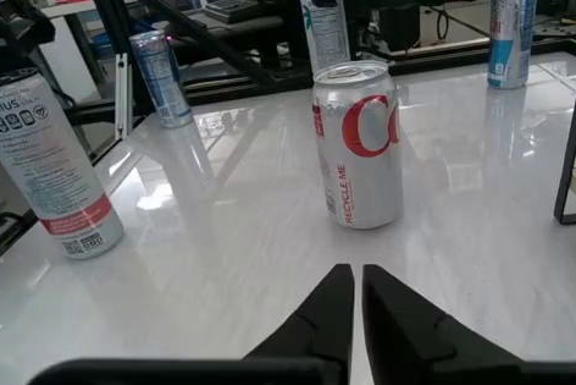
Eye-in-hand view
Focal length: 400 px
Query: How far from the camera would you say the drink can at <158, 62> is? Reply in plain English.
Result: The drink can at <158, 62> sits 57.8 cm from the camera.
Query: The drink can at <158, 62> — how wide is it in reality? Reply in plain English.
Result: The breadth of the drink can at <158, 62> is about 4.9 cm.
